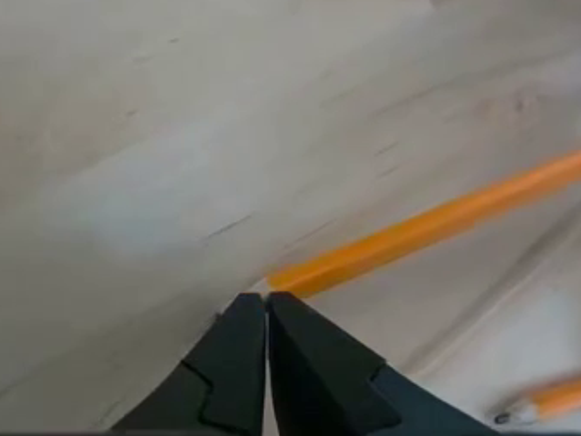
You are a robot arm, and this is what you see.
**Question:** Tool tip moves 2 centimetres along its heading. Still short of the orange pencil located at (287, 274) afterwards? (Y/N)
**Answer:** N

